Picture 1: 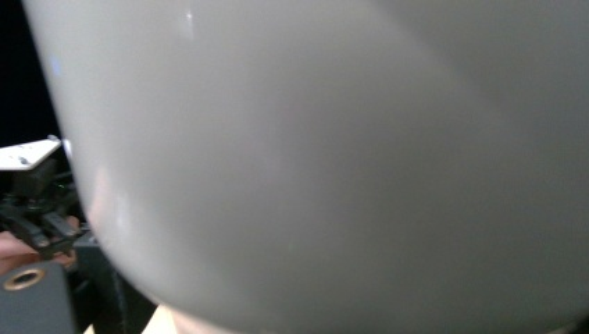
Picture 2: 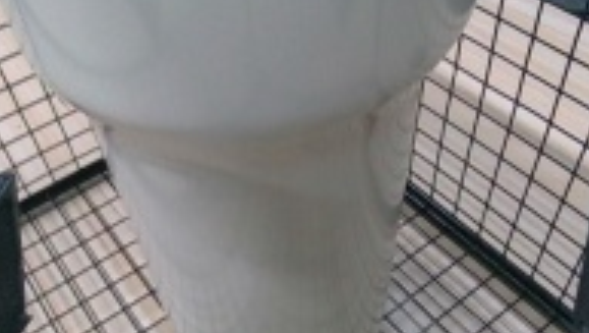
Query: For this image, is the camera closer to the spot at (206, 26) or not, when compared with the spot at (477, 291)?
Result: yep
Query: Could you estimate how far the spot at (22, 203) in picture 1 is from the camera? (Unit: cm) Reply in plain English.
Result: The camera is 31.0 cm from the spot at (22, 203) in picture 1.
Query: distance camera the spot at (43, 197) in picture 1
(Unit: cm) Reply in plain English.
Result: Roughly 32.6 cm from the viewpoint.
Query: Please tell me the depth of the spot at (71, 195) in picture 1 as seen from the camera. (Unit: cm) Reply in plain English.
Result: Around 34.7 cm.
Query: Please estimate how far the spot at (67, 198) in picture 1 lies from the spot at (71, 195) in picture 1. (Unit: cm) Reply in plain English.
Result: Somewhere around 0.7 cm.
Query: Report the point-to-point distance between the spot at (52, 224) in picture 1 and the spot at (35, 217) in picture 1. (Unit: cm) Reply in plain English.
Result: ~2.1 cm
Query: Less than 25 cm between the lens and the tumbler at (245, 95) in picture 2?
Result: yep
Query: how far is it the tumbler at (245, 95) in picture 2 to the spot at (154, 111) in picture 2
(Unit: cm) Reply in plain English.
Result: Somewhere around 1.6 cm.
